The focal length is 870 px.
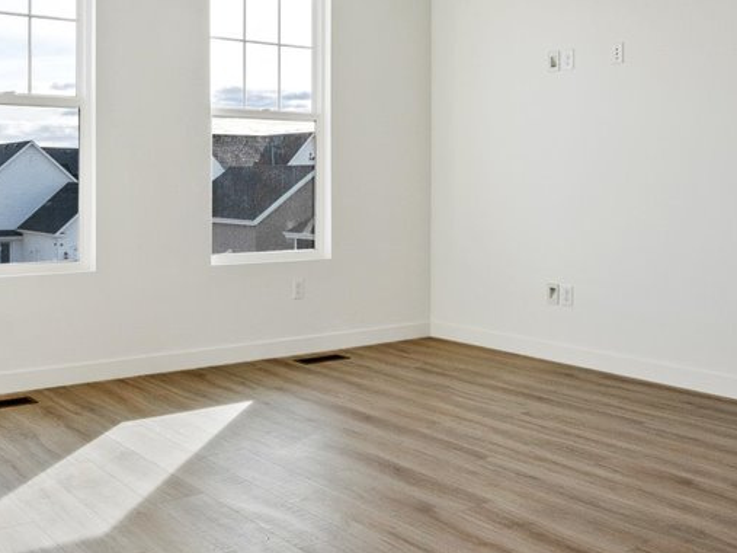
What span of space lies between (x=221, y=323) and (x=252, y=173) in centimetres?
95

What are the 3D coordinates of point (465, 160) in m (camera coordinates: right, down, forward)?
(0.64, -0.80, 6.04)

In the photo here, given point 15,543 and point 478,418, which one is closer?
point 15,543

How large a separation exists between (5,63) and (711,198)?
3733mm

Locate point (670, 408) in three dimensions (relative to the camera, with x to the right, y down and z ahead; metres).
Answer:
(1.42, 0.60, 4.59)

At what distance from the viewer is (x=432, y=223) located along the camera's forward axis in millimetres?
6288

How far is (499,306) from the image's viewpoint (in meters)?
5.92

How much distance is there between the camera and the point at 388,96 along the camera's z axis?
5.94 meters

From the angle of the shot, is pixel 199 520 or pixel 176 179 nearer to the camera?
pixel 199 520

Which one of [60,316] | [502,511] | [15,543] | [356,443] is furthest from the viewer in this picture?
[60,316]

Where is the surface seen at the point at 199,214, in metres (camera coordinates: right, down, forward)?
(-1.00, -0.37, 5.03)

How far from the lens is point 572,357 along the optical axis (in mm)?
5519

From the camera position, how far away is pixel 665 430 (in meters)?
4.19

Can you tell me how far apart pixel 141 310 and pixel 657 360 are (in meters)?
2.84

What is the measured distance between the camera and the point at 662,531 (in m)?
3.01

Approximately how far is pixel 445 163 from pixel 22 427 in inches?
137

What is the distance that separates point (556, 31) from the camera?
5.40 meters

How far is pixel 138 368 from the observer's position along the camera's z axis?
4.82 m

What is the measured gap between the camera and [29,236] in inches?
174

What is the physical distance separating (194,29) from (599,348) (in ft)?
9.79

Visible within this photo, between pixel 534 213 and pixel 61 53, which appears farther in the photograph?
pixel 534 213

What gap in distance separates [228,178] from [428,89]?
68.2 inches

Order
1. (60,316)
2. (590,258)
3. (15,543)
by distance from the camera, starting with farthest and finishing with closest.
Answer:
(590,258)
(60,316)
(15,543)
